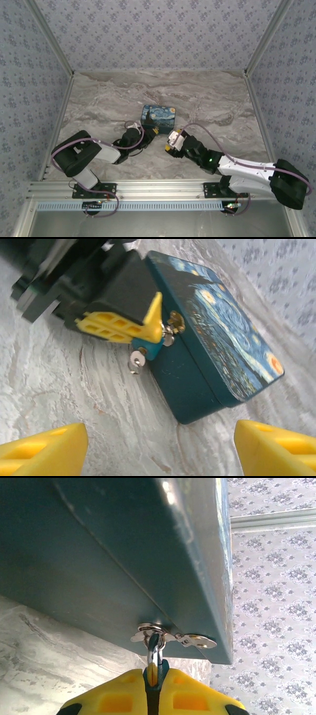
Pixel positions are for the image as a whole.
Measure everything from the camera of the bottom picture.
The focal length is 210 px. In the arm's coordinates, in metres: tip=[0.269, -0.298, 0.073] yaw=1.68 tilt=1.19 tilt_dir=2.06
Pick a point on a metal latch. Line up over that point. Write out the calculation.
Metal latch: at (197, 641)
Spot straight below the gripper: (57, 663)
Error right in the image ~ 0.011 m
Error up in the image ~ 0.019 m
Image right, in the arm's axes = (cos(yaw), sin(yaw)) = (cos(1.68), sin(1.68)) = (-0.109, 0.994)
Image up, in the arm's axes = (-sin(yaw), cos(yaw)) = (-0.994, -0.109)
Move = error right * image right + error up * image up = 0.011 * (-0.109, 0.994) + 0.019 * (-0.994, -0.109) = (-0.020, 0.009) m
New position = tip + move = (0.269, -0.298) + (-0.020, 0.009) = (0.249, -0.289) m
Distance to move = sqrt((-0.020)**2 + 0.009**2) = 0.022 m
Lined up to begin with (within 0.02 m)? 0.022 >= 0.02, so no
